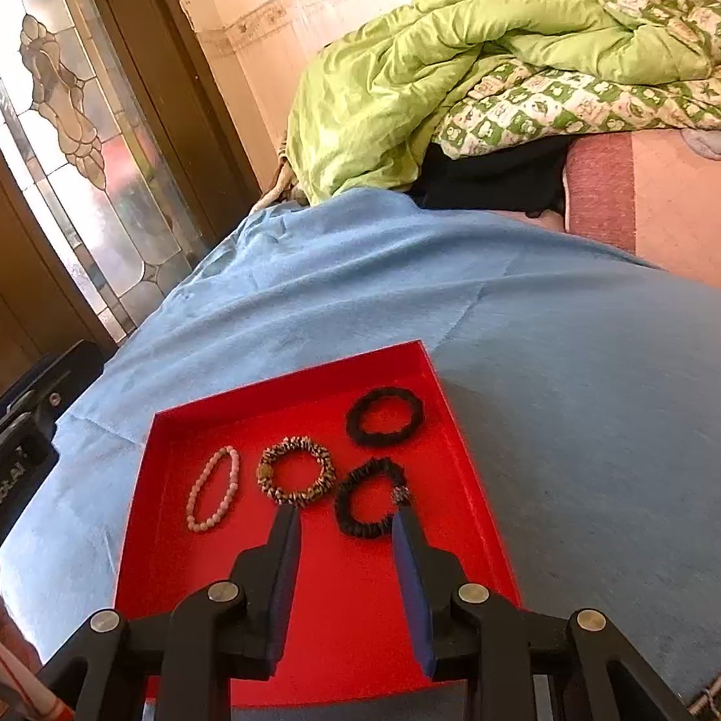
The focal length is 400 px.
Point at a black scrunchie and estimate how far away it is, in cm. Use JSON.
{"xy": [367, 439], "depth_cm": 28.3}
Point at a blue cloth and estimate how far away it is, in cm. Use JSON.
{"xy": [660, 430], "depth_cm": 22.2}
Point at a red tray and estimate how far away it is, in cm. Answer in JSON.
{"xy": [349, 648], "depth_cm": 19.3}
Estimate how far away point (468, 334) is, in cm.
34.7
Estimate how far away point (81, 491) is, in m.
0.332
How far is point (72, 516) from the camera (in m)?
0.314
